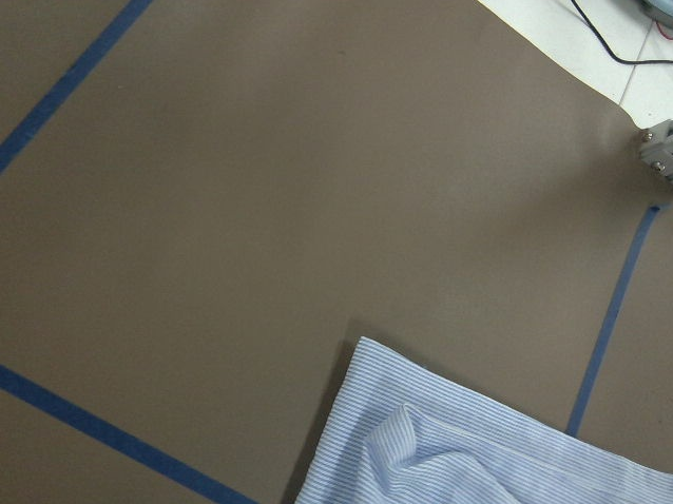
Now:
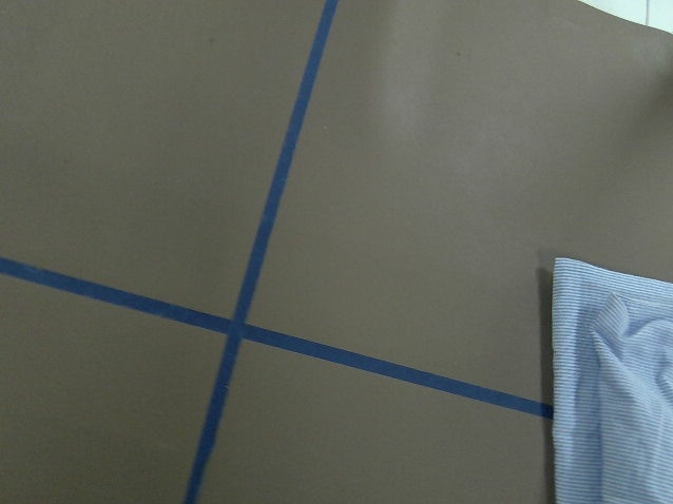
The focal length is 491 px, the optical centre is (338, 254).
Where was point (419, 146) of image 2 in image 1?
[242, 142]
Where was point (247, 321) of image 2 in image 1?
out of view
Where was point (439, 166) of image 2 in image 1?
[258, 175]
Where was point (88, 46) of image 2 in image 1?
out of view
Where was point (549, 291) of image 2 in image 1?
[337, 375]
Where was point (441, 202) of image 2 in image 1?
[239, 221]
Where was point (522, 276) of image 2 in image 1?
[309, 346]
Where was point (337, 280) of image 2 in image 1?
[43, 277]
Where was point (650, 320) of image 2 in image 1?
[449, 449]
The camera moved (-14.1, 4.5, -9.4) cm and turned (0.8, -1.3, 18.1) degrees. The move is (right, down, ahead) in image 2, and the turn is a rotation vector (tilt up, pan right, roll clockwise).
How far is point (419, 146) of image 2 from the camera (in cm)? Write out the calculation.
Match in image 1: (242, 142)
Lens distortion: small
With the camera's turn undone = (242, 142) rotated by (-0.8, 1.3, -18.1) degrees = (225, 183)
Disparity in x = 225 - 419 = -194 px
Pixels from centre = 225 - 338 = -113 px
Depth = (focal length * move right - pixels from centre * move ahead) / disparity = (491 * (-14.1) - (-113) * (-9.4)) / (-194) = (-6923.1 - 1062.2) / (-194) = -7985.3 / (-194) = 41.2 cm
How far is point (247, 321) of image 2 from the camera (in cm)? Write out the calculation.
Match in image 1: out of view, so can't triangulate
Estimated depth: about 34.2 cm
